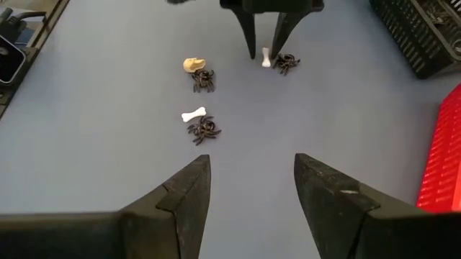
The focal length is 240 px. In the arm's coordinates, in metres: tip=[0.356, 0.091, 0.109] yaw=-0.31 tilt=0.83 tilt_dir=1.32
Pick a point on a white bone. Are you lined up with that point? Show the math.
White bone: at (200, 112)
Where the gripper would land if it went straight down: (249, 205)
Error right in the picture ~ -0.048 m
Error up in the picture ~ 0.092 m
Picture right, in the arm's axes = (cos(yaw), sin(yaw)) = (cos(-0.31), sin(-0.31)) = (0.952, -0.305)
Picture up, in the arm's axes = (-sin(yaw), cos(yaw)) = (0.305, 0.952)
Move = error right * picture right + error up * picture up = -0.048 * (0.952, -0.305) + 0.092 * (0.305, 0.952) = (-0.018, 0.102) m
Target = tip + move = (0.356, 0.091) + (-0.018, 0.102) = (0.338, 0.193) m
Distance to move = sqrt((-0.018)**2 + 0.102**2) = 0.104 m
Lined up (within 0.02 m)? 0.104 >= 0.02, so no
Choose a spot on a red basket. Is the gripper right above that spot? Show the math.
Red basket: at (439, 198)
Where the gripper would land if it went straight down: (249, 205)
Error right in the picture ~ 0.139 m
Error up in the picture ~ -0.001 m
Picture right, in the arm's axes = (cos(yaw), sin(yaw)) = (cos(-0.31), sin(-0.31)) = (0.952, -0.305)
Picture up, in the arm's axes = (-sin(yaw), cos(yaw)) = (0.305, 0.952)
Move = error right * picture right + error up * picture up = 0.139 * (0.952, -0.305) + (-0.001) * (0.305, 0.952) = (0.132, -0.043) m
Target = tip + move = (0.356, 0.091) + (0.132, -0.043) = (0.488, 0.048) m
Distance to move = sqrt(0.132**2 + (-0.043)**2) = 0.139 m
Lined up (within 0.02 m)? 0.139 >= 0.02, so no
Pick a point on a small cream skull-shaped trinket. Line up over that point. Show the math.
Small cream skull-shaped trinket: at (194, 64)
Where the gripper would land if it went straight down: (249, 205)
Error right in the picture ~ -0.056 m
Error up in the picture ~ 0.148 m
Picture right, in the arm's axes = (cos(yaw), sin(yaw)) = (cos(-0.31), sin(-0.31)) = (0.952, -0.305)
Picture up, in the arm's axes = (-sin(yaw), cos(yaw)) = (0.305, 0.952)
Move = error right * picture right + error up * picture up = -0.056 * (0.952, -0.305) + 0.148 * (0.305, 0.952) = (-0.008, 0.158) m
Target = tip + move = (0.356, 0.091) + (-0.008, 0.158) = (0.348, 0.249) m
Distance to move = sqrt((-0.008)**2 + 0.158**2) = 0.158 m
Lined up to begin with (within 0.02 m)? 0.158 >= 0.02, so no
